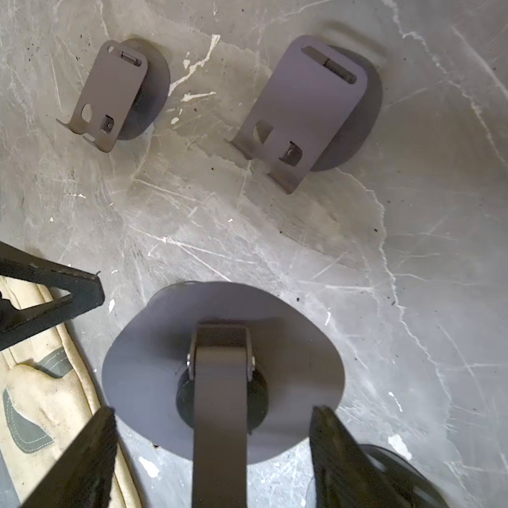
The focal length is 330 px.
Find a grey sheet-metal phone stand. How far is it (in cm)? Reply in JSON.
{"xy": [123, 94], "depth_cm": 28.0}
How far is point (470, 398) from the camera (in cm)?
19.7
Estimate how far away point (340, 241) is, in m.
0.228
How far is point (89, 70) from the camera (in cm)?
32.2
